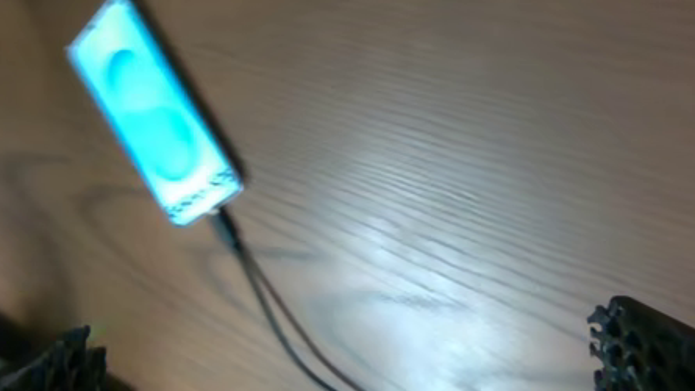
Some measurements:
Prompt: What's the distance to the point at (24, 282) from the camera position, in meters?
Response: 0.441 m

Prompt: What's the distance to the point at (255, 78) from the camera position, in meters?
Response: 0.292 m

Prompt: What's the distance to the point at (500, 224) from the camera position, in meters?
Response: 0.264 m

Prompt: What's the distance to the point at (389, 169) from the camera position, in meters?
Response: 0.277 m

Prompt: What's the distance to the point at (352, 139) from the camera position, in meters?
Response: 0.280 m

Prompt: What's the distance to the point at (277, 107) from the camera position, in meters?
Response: 0.292 m

